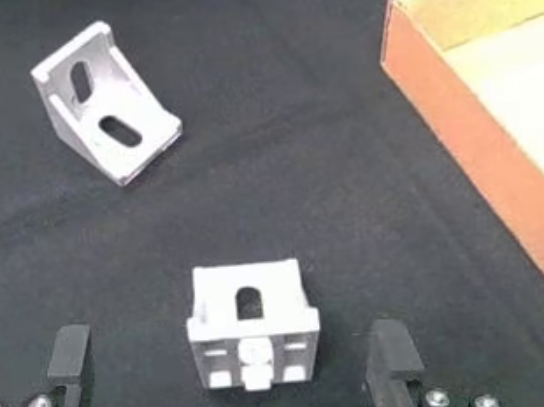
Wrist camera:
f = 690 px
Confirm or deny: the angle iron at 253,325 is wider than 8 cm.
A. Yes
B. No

B

